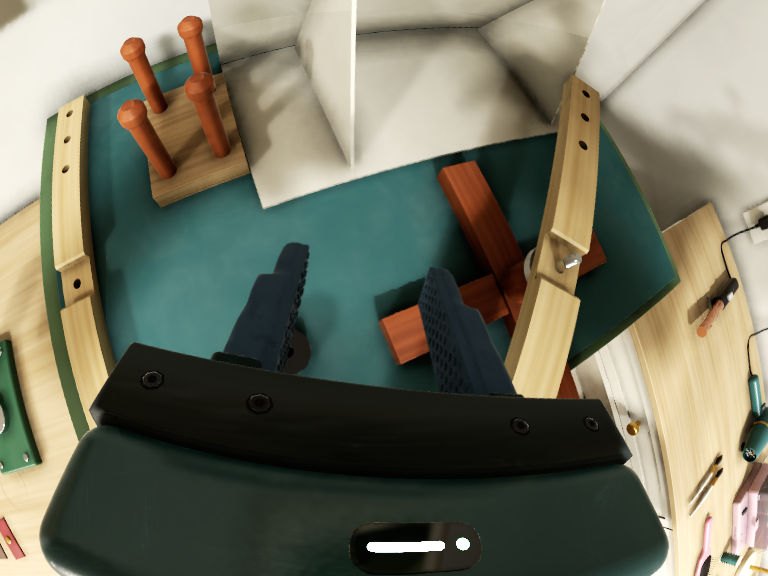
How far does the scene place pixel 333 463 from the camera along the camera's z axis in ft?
0.164

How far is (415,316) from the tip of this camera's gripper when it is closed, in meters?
0.117

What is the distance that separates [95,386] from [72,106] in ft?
0.985

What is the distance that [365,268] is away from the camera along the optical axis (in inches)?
11.11

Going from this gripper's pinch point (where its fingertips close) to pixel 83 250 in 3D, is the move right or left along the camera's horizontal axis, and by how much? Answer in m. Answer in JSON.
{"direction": "left", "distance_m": 0.245}

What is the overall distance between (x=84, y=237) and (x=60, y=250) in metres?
0.028

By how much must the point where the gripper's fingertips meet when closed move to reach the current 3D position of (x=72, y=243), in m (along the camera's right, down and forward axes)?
(-0.260, -0.033, 0.067)

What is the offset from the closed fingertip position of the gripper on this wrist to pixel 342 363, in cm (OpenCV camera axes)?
(-2.4, 6.2, 11.0)

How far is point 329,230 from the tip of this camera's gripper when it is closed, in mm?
142

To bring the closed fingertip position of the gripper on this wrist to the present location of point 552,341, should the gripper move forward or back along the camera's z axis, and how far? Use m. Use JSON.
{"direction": "forward", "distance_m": 0.054}

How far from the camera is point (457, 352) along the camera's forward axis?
10.6 centimetres

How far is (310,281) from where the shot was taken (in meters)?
0.272

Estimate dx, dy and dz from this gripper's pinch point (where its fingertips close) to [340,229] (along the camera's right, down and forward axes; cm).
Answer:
(-2.8, -4.2, 13.3)

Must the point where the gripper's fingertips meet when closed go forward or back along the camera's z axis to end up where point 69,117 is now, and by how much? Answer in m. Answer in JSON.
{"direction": "forward", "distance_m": 0.087}

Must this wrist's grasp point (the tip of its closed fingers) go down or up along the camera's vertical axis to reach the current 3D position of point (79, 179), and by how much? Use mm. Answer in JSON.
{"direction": "up", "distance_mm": 95}

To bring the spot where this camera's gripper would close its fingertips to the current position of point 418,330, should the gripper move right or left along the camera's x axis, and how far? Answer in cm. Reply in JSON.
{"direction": "right", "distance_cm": 3.3}

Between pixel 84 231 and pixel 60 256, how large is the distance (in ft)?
0.104

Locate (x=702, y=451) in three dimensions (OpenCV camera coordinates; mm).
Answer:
(683, 350, 481)

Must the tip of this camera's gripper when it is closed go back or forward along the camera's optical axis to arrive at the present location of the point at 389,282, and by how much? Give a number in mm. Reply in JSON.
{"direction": "forward", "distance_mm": 131}

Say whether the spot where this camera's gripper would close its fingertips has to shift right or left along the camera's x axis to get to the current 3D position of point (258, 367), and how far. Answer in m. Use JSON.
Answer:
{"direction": "left", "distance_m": 0.021}
